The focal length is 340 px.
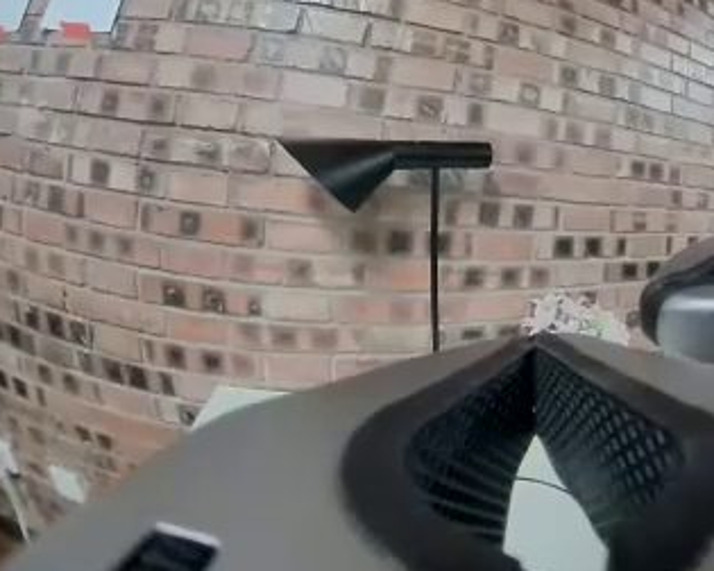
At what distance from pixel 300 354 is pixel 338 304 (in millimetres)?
118

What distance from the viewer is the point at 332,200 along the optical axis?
596 mm

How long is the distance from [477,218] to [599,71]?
422 mm

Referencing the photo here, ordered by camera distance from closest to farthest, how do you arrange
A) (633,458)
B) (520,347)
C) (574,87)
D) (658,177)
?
(633,458) → (520,347) → (574,87) → (658,177)

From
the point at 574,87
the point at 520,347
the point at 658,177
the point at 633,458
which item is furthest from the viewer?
the point at 658,177

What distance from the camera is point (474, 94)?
1.717 feet

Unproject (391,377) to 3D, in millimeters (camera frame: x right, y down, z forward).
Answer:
(8, 24, 95)

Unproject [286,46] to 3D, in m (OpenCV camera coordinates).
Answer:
(-0.153, -0.383, 0.528)

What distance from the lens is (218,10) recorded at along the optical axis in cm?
51.8

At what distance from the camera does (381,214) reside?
598 millimetres

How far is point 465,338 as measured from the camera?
25.88 inches

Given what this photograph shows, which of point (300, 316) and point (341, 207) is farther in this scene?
point (300, 316)

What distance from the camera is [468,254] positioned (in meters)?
0.611

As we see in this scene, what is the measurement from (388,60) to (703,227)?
0.874 meters

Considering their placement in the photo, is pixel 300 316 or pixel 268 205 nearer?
pixel 268 205

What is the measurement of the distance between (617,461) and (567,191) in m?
0.646

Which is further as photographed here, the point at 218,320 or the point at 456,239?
the point at 218,320

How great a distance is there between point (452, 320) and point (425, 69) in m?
0.465

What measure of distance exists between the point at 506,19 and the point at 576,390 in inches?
26.91

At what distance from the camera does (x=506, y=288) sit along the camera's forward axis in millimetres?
627

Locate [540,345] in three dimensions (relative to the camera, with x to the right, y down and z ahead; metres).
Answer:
(0.054, 0.022, 0.099)

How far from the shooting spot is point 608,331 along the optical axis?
509 millimetres

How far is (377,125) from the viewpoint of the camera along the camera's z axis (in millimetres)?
554
